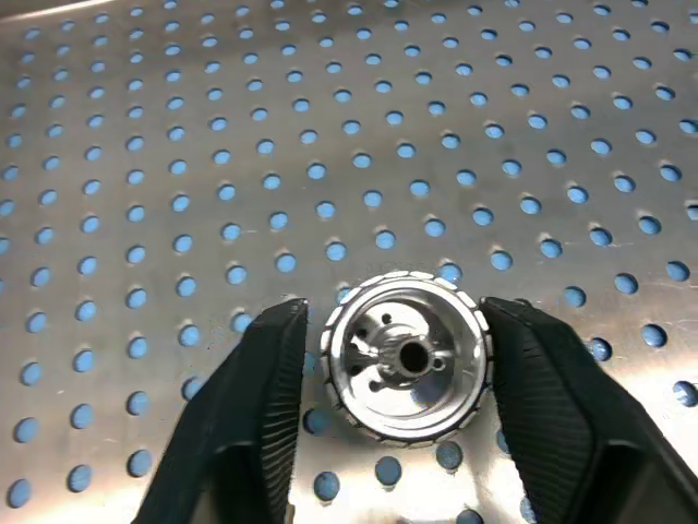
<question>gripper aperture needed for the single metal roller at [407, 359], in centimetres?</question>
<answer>about 3.6 cm</answer>
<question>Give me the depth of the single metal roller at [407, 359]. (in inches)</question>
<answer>about 3.7 in</answer>
